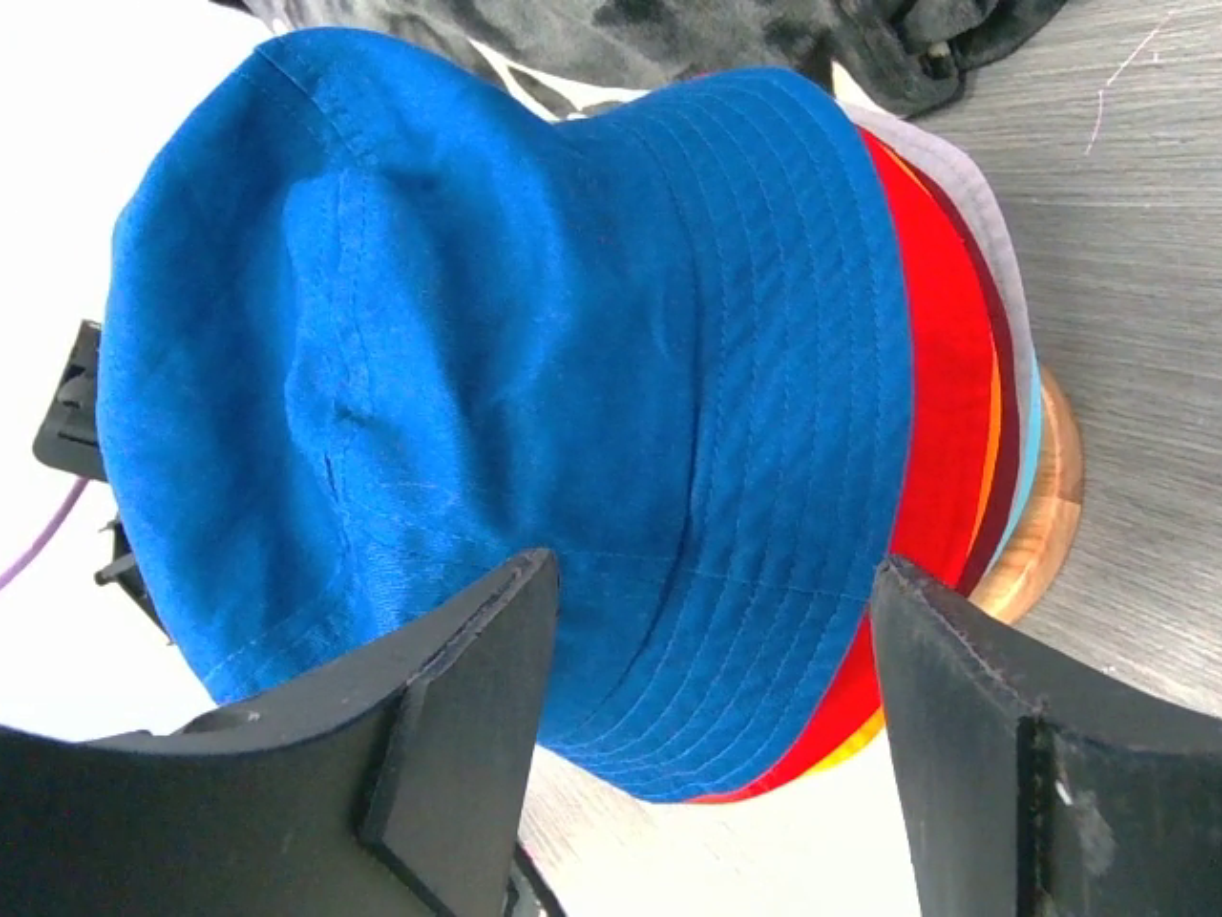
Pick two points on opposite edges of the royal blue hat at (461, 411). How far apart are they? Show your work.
Physical span ~ 18.5 cm
Endpoints: (100, 377), (906, 453)
Apparent span = sqrt((906 - 100)**2 + (453 - 377)**2) = 810 px
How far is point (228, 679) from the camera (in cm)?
17.5
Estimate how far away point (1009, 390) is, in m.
0.242
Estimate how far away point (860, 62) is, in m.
0.394
